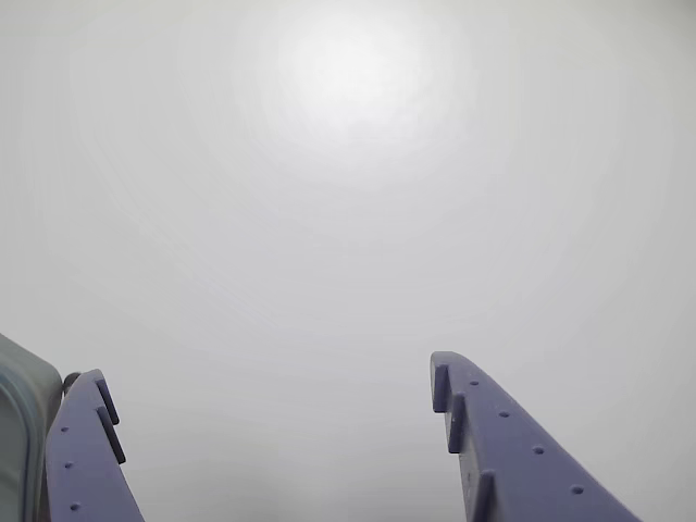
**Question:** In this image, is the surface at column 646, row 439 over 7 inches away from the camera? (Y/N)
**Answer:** Y.

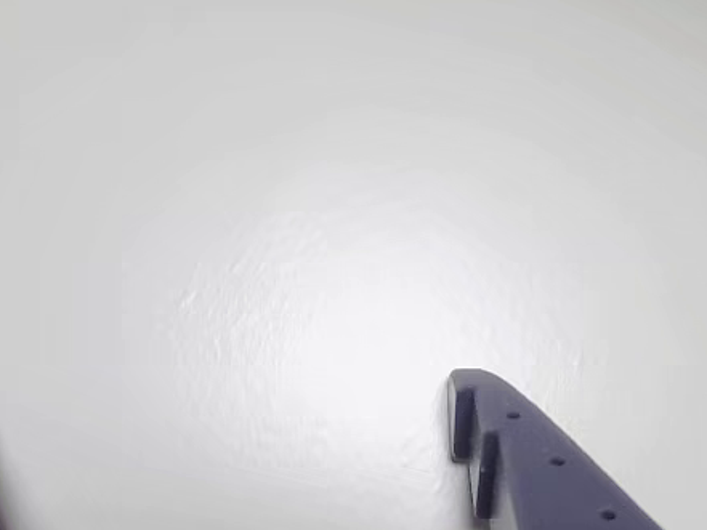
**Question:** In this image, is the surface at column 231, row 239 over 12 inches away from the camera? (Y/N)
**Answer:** N.

